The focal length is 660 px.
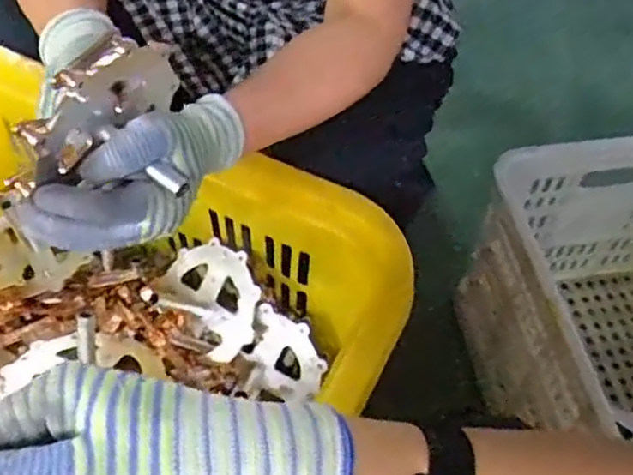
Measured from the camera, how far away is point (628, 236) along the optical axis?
867mm

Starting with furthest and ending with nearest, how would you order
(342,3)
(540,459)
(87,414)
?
(342,3) > (540,459) > (87,414)

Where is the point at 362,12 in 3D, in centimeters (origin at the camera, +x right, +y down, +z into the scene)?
(4.0, -19.6, 57.7)

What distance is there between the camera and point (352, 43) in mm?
580

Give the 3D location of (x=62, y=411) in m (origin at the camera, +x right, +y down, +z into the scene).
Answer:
(-0.097, 0.067, 0.254)

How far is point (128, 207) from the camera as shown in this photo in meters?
0.439

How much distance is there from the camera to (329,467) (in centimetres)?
26.6

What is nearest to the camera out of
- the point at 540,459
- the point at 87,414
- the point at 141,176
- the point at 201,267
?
the point at 87,414

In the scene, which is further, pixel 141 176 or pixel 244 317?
pixel 244 317

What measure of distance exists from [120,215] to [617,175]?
0.582m

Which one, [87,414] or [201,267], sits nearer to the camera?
[87,414]

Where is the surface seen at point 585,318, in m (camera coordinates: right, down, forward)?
(0.360, 0.108, 0.889)

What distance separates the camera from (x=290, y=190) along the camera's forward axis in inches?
22.88

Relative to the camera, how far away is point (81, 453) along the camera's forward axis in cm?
24.1

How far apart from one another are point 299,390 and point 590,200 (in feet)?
1.416

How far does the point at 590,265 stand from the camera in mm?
909

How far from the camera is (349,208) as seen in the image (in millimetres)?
562

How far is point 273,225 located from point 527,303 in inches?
11.62

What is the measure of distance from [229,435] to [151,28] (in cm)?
56.8

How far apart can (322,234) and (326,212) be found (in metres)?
0.021

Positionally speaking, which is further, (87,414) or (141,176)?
(141,176)

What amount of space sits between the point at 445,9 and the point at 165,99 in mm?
343

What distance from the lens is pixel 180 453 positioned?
0.250 metres
